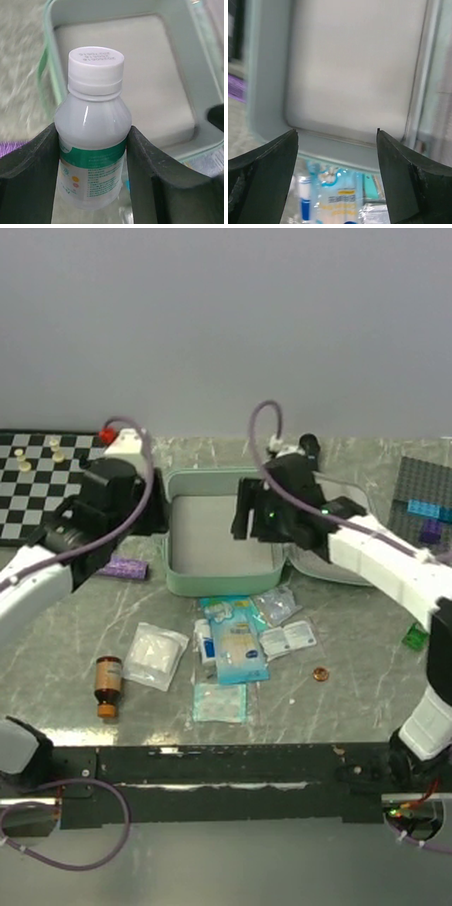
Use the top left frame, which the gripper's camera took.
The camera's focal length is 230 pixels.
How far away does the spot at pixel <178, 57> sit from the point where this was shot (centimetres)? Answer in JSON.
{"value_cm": 40.7}
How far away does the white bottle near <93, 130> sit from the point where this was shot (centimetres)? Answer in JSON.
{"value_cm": 11.7}
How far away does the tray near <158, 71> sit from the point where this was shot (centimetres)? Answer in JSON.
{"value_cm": 40.3}
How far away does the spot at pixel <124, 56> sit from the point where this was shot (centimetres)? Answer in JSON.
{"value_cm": 39.0}
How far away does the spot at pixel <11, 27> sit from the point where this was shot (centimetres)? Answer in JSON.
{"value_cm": 35.5}
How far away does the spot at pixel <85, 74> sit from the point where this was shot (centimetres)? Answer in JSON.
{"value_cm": 10.9}
